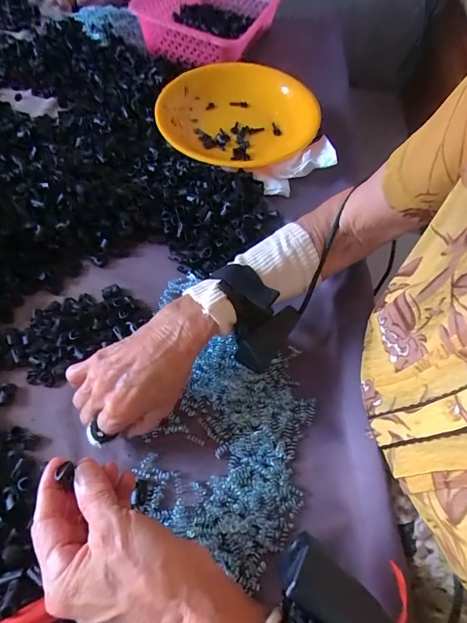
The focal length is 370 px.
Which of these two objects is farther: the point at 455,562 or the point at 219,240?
the point at 219,240

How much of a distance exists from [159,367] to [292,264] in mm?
155

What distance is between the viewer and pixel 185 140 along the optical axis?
1.885ft

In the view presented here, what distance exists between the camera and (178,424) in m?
0.344

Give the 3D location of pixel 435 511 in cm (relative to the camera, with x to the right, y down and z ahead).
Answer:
(12.4, 12.3, 22.6)

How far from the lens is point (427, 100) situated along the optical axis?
1.757 m

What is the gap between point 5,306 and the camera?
15.30 inches

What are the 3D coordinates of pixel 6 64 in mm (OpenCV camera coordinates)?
(-386, -420, 624)

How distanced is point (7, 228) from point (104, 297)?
0.428 feet

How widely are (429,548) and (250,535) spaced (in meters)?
0.133

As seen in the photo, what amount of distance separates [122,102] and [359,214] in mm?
447

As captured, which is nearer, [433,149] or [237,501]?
[433,149]

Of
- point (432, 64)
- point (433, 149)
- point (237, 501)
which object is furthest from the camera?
point (432, 64)

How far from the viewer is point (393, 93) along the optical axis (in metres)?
1.630

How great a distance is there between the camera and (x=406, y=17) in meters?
1.415

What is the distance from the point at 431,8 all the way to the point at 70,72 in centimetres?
151.0

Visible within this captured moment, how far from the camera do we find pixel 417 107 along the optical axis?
5.781 ft

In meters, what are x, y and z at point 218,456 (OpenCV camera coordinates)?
(-0.014, 0.130, 0.331)

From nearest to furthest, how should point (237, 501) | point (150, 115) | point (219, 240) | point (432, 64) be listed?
point (237, 501) < point (219, 240) < point (150, 115) < point (432, 64)

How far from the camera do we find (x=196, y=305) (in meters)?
0.314

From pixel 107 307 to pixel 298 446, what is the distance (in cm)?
24.0

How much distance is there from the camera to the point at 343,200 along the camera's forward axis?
36.1 centimetres
